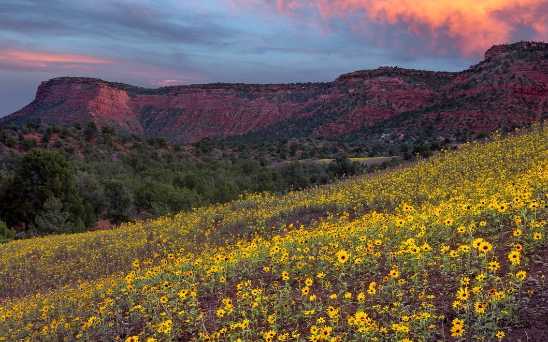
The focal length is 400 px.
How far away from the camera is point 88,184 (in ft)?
113

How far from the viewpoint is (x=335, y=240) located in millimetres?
8009

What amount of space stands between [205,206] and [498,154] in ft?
57.4

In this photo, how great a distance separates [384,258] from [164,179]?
3835 cm

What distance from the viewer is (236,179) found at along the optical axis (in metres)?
41.1

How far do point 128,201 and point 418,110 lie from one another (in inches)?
2139

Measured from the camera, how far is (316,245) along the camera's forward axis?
321 inches

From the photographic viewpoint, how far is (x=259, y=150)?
216 feet

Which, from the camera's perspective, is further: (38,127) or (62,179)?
(38,127)

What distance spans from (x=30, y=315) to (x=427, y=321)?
7901mm

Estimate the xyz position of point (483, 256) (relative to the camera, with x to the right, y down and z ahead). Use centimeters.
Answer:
(297, 122, 549)

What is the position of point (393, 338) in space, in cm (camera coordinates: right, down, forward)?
(129, 180, 415)

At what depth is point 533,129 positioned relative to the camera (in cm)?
1997

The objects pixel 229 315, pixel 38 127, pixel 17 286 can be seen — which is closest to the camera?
pixel 229 315

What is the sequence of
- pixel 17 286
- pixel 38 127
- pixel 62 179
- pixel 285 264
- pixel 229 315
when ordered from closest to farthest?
pixel 229 315
pixel 285 264
pixel 17 286
pixel 62 179
pixel 38 127

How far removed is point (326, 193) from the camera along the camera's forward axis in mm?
17407

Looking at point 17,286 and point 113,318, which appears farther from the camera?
point 17,286

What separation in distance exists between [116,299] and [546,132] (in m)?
18.5

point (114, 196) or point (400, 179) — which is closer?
point (400, 179)

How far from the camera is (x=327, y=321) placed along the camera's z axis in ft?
15.7

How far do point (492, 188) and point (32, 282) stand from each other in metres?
14.4

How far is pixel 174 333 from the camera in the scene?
5.69 metres

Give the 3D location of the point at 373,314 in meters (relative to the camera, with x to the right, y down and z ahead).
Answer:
(1.22, 1.75, 4.74)
